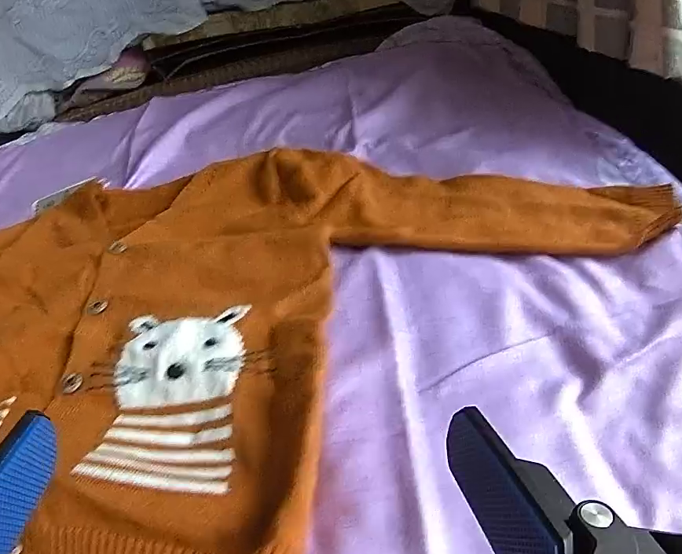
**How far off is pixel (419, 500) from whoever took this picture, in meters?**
It's about 0.186 meters away.

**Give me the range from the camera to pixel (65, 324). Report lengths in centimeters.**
The depth is 28.0 centimeters.

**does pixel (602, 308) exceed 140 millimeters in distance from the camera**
yes

